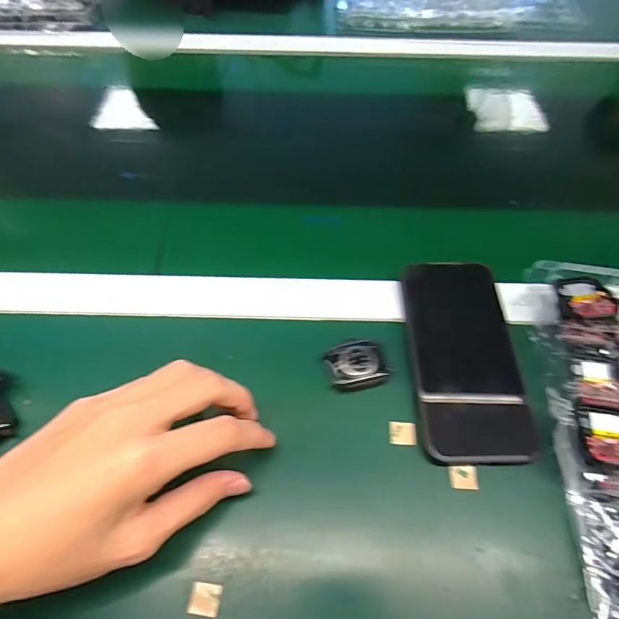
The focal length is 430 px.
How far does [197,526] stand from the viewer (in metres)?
0.277

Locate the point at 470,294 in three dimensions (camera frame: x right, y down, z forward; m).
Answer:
(0.129, -0.012, 0.341)

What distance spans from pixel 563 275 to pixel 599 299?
3.1 centimetres

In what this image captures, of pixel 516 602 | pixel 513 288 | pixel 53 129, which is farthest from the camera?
pixel 53 129

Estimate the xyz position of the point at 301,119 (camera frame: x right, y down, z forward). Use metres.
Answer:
(-0.016, -0.405, 0.908)

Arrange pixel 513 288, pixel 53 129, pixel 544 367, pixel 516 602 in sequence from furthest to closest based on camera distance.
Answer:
pixel 53 129 → pixel 513 288 → pixel 544 367 → pixel 516 602

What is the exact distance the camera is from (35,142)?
82.8 centimetres

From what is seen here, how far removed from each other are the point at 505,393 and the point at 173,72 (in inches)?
33.21

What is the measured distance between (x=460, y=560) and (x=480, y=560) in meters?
0.011

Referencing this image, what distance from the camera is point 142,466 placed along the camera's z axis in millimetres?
199

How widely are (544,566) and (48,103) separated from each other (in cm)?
98.1

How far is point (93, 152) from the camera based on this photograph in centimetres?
89.0

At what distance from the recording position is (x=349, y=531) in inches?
10.61

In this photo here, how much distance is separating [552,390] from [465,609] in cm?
15.5

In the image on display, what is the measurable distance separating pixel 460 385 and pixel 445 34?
22.78 inches

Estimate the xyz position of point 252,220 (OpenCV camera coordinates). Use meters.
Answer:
(-0.146, -0.224, 1.079)

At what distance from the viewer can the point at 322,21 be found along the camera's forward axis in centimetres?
81.2

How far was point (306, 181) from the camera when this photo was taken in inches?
40.28

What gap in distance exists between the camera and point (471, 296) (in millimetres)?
341

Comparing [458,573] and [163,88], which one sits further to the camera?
[163,88]

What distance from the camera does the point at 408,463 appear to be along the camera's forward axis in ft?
0.948

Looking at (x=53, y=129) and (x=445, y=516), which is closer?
(x=445, y=516)

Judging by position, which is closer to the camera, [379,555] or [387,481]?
[379,555]
